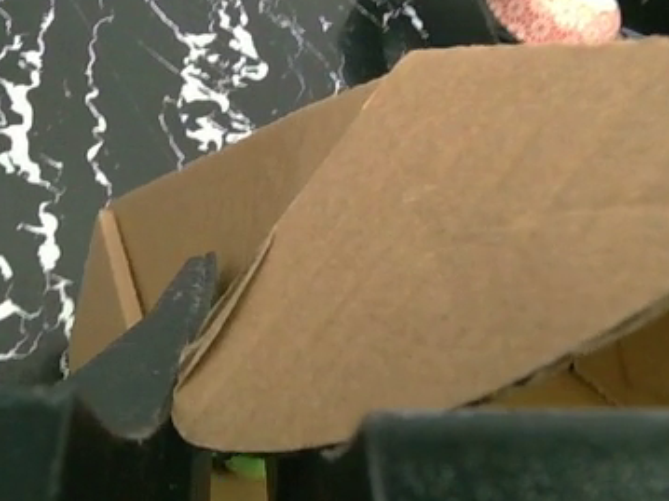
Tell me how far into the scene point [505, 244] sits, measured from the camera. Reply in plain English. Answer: In this image, the depth of point [505, 244] is roughly 78 mm.
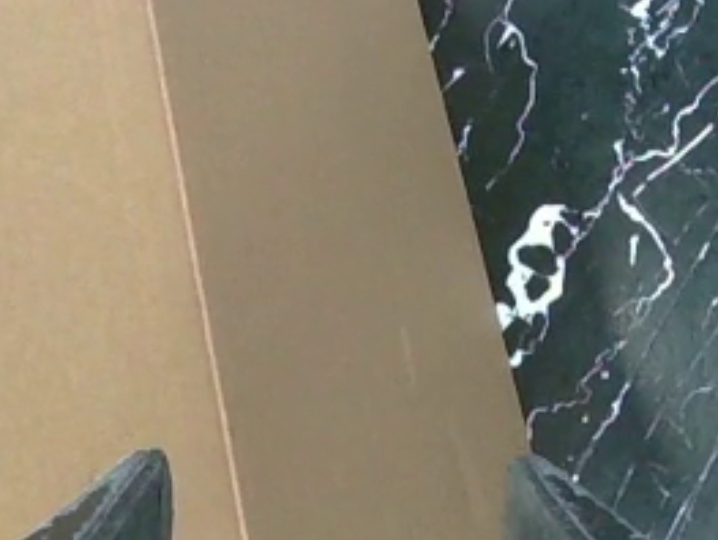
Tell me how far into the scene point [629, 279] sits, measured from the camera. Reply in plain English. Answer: In this image, the depth of point [629, 279] is roughly 382 mm.
